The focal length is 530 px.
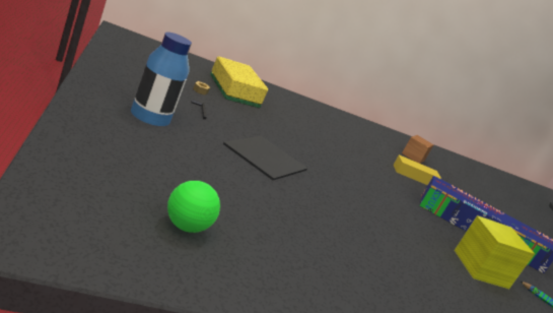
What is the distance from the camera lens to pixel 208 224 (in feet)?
1.44

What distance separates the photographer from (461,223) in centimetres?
71.2

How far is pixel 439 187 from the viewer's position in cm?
71.5

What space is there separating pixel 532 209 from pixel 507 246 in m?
0.41

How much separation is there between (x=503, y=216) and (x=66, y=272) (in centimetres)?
57.6

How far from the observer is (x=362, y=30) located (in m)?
1.03

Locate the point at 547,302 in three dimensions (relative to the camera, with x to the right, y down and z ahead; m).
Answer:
(0.320, 0.172, 0.613)

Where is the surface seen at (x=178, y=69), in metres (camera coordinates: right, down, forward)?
(-0.106, -0.094, 0.584)

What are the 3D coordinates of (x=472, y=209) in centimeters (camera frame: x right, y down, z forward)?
(26.3, 7.1, 70.3)

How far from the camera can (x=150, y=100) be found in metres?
0.59

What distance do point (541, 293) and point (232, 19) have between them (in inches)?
26.72

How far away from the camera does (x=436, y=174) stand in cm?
82.3

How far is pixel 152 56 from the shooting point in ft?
1.92

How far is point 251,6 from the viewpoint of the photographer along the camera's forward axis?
0.98m

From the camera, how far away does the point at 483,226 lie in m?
0.61
